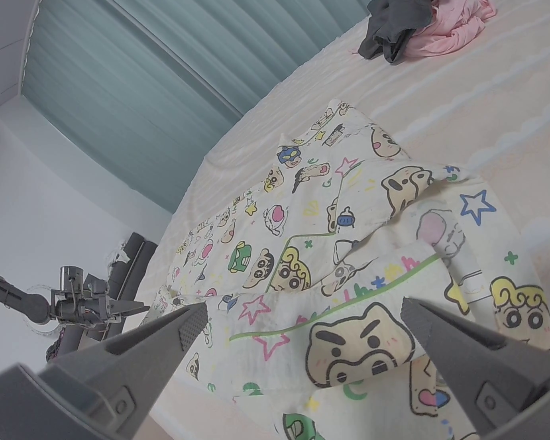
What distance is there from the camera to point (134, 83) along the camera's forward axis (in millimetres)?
1310

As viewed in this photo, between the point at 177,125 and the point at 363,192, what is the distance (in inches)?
75.30

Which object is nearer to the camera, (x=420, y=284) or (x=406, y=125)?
(x=420, y=284)

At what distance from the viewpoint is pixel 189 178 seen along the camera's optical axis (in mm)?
2087

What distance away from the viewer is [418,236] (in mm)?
120

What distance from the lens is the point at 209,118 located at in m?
1.58

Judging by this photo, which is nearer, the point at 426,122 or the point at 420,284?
the point at 420,284

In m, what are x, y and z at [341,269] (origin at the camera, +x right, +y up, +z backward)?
(0.056, -0.043, -0.168)

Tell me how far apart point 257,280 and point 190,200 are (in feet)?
2.46

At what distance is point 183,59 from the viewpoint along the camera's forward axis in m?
1.20

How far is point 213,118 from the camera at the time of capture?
61.88 inches

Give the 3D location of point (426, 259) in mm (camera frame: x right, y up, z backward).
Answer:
(79, -23, -92)

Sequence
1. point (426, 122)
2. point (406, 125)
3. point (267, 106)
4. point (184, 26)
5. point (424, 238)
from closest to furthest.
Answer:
point (424, 238) → point (426, 122) → point (406, 125) → point (267, 106) → point (184, 26)

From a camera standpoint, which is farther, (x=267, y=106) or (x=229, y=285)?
(x=267, y=106)

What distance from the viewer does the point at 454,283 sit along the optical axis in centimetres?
7.6

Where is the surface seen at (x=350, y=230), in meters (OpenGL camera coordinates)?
(0.063, -0.010, -0.167)

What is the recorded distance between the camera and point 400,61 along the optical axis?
0.862 ft

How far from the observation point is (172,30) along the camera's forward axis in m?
1.03

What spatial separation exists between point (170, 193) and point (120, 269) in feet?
3.22

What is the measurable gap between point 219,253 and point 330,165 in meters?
0.23

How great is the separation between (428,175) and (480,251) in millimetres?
62

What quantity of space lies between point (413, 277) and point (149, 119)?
2.11 metres

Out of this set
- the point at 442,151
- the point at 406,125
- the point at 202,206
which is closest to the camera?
the point at 442,151
